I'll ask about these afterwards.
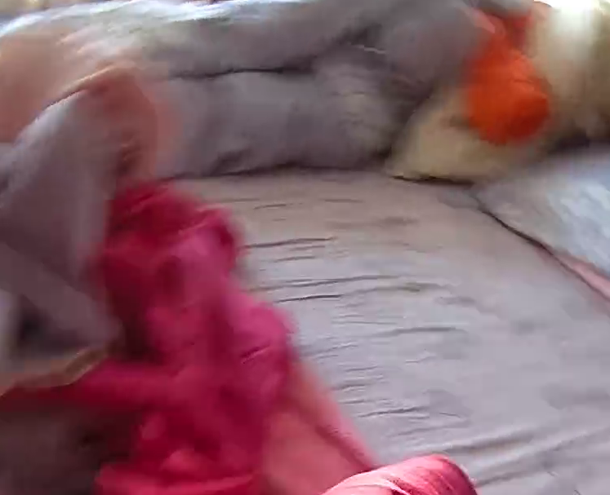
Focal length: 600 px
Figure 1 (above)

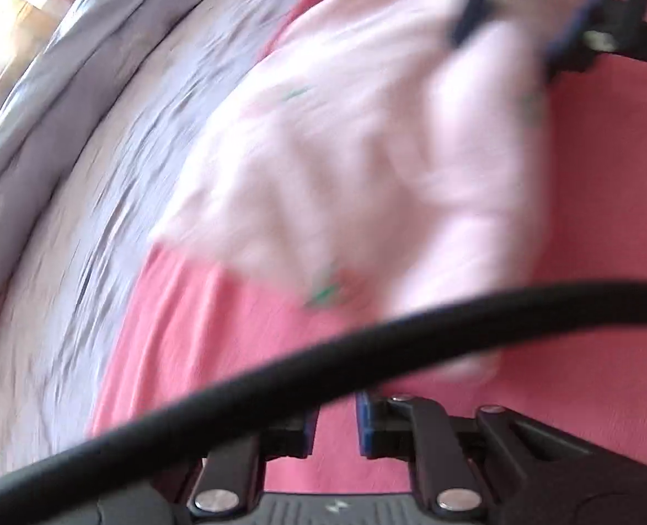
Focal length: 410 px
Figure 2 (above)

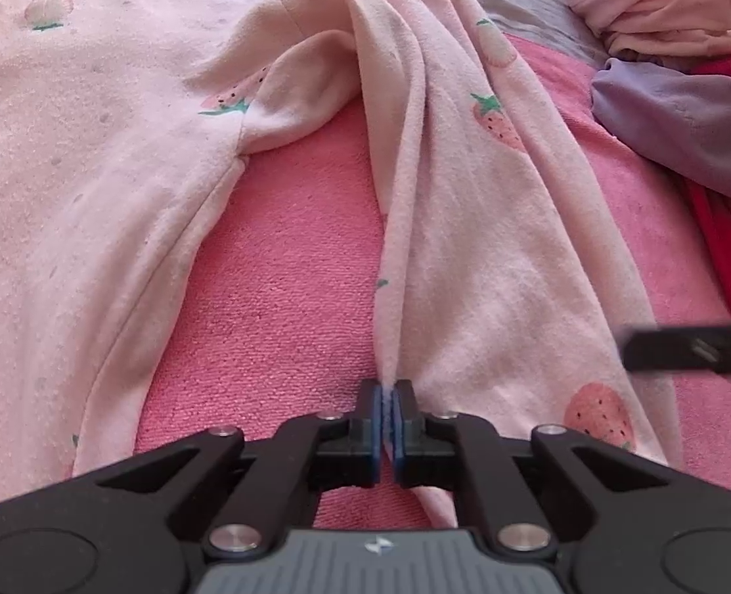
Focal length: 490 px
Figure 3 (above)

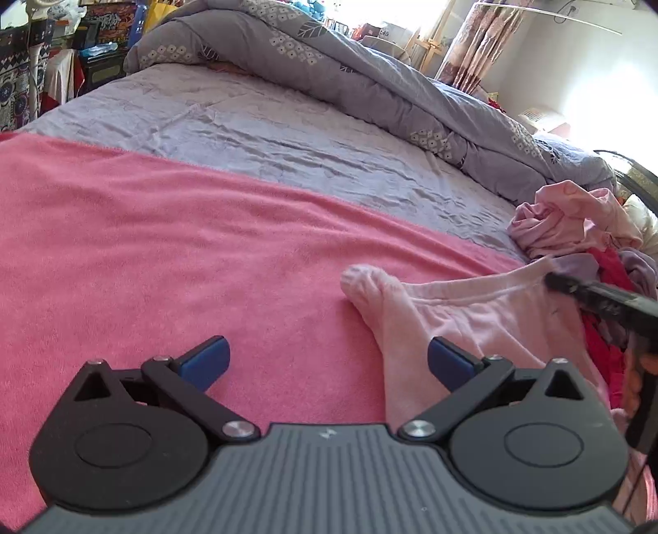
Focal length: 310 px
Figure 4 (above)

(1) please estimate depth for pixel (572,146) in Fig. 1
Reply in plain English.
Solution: Looking through the camera, pixel (572,146) in Fig. 1 is about 833 millimetres away.
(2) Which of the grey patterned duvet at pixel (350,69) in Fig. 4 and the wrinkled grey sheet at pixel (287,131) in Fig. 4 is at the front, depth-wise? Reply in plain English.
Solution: Between the grey patterned duvet at pixel (350,69) in Fig. 4 and the wrinkled grey sheet at pixel (287,131) in Fig. 4, the one that comes first in depth is the wrinkled grey sheet.
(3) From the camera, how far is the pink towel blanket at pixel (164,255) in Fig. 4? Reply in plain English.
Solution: Looking through the camera, the pink towel blanket at pixel (164,255) in Fig. 4 is about 186 millimetres away.
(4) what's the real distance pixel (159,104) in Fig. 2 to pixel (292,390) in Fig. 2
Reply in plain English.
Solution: Straight-line distance, pixel (159,104) in Fig. 2 to pixel (292,390) in Fig. 2: 518 millimetres.
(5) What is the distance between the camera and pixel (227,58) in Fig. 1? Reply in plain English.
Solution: Seen from the camera, pixel (227,58) in Fig. 1 lies at a depth of 841 millimetres.
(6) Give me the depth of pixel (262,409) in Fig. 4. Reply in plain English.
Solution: The depth of pixel (262,409) in Fig. 4 is 140 millimetres.
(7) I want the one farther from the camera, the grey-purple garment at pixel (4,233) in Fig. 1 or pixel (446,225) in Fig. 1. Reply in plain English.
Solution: Between the grey-purple garment at pixel (4,233) in Fig. 1 and pixel (446,225) in Fig. 1, the more distant from the lens is pixel (446,225) in Fig. 1.
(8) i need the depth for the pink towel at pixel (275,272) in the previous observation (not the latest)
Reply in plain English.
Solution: The pink towel at pixel (275,272) in the previous observation (not the latest) sits 158 millimetres from the camera.
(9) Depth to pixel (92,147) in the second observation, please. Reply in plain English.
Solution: In camera coordinates, pixel (92,147) in the second observation has a depth of 581 millimetres.
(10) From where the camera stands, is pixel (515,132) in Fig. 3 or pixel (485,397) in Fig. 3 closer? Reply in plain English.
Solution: In the depth comparison of pixel (515,132) in Fig. 3 and pixel (485,397) in Fig. 3, the closer one is pixel (485,397) in Fig. 3.
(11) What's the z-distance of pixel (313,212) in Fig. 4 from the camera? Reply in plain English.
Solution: In camera coordinates, pixel (313,212) in Fig. 4 has a depth of 295 millimetres.
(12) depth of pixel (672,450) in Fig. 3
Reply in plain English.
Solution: Measured from the camera, pixel (672,450) in Fig. 3 is 167 millimetres away.
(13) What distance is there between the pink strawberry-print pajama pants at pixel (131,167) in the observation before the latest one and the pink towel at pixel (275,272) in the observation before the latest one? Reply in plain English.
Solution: The 3D distance between the pink strawberry-print pajama pants at pixel (131,167) in the observation before the latest one and the pink towel at pixel (275,272) in the observation before the latest one comes to 60 millimetres.
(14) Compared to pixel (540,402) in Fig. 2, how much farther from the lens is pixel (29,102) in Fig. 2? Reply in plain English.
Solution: With pixel (540,402) in Fig. 2 set to zero depth, pixel (29,102) in Fig. 2 sits at 445 millimetres.
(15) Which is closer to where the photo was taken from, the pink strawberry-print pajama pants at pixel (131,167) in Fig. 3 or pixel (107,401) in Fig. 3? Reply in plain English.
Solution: Of the pink strawberry-print pajama pants at pixel (131,167) in Fig. 3 and pixel (107,401) in Fig. 3, the camera is closer to pixel (107,401) in Fig. 3.
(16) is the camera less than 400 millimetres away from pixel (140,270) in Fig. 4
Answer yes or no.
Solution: yes
